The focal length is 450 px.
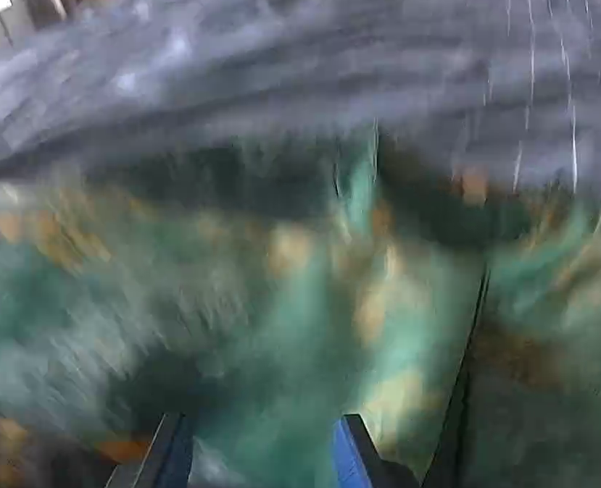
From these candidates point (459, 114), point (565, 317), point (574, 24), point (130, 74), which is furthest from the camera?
point (574, 24)

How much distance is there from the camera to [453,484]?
142mm

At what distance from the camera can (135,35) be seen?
67.8 centimetres

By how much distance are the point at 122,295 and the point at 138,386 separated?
0.051 meters

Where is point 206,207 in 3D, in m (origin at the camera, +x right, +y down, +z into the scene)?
(-0.053, -0.021, 0.252)

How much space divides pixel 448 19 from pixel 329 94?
0.425m

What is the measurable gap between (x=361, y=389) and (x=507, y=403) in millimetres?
67

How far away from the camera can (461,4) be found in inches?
30.85

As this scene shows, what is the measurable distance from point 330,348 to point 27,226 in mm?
191

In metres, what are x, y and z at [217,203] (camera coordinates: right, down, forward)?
(-0.048, -0.024, 0.258)

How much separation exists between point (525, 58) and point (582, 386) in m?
0.529

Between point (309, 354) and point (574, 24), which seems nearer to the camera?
point (309, 354)

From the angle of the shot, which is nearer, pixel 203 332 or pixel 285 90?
pixel 203 332

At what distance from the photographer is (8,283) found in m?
0.195

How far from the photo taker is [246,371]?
0.538ft

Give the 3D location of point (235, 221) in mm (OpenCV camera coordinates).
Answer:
(-34, -12, 237)

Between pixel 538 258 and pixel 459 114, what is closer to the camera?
pixel 538 258

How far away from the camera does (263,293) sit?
0.190 meters

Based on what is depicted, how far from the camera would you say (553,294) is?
202 millimetres

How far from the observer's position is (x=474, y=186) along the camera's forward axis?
0.965 feet

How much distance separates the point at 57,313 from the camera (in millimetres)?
183

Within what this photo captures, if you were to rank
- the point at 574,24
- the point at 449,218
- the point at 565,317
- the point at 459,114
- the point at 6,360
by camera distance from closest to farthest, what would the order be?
the point at 6,360
the point at 565,317
the point at 449,218
the point at 459,114
the point at 574,24

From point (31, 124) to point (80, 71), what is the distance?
18.4 centimetres
